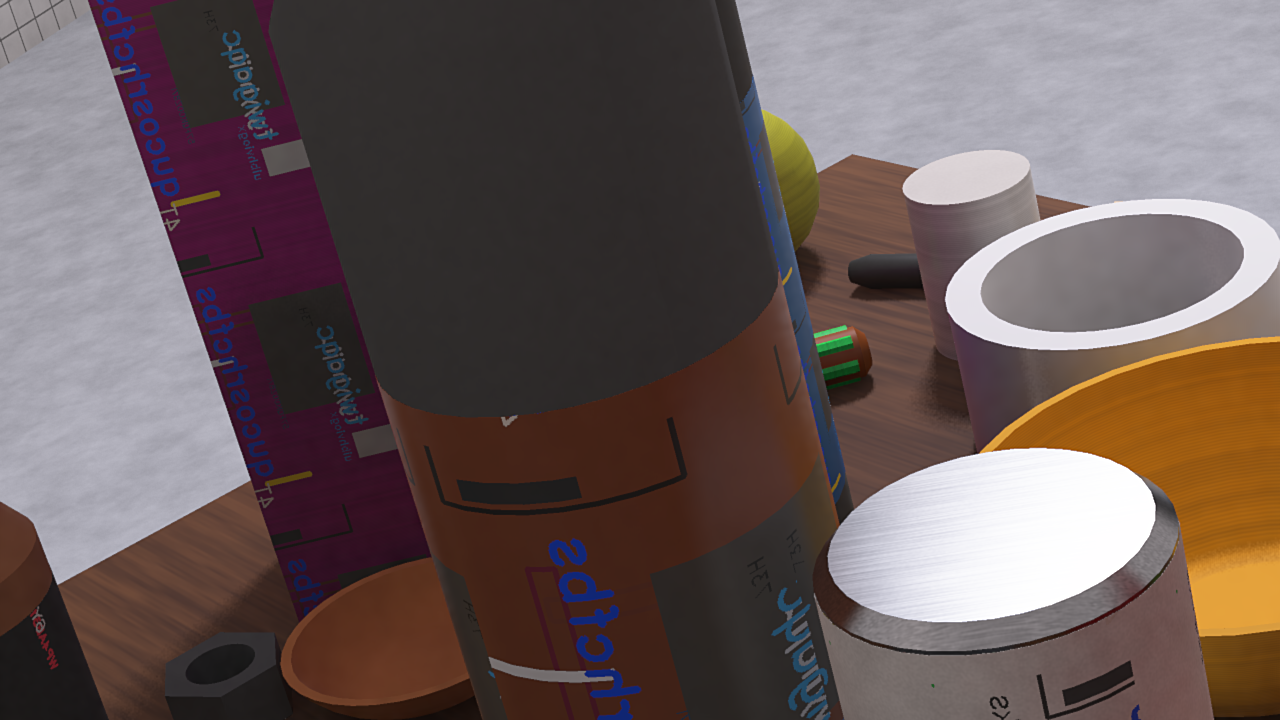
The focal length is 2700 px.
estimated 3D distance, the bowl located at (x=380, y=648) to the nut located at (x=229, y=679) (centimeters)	4.6
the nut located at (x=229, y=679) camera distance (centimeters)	75.1
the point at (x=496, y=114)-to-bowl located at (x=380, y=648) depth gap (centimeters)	26.8
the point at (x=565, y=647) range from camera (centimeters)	55.8
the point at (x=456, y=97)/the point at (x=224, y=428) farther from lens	point at (x=224, y=428)
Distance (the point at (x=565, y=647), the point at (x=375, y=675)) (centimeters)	21.3
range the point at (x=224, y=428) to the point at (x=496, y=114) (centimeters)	264.8
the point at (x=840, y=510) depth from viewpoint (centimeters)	71.4
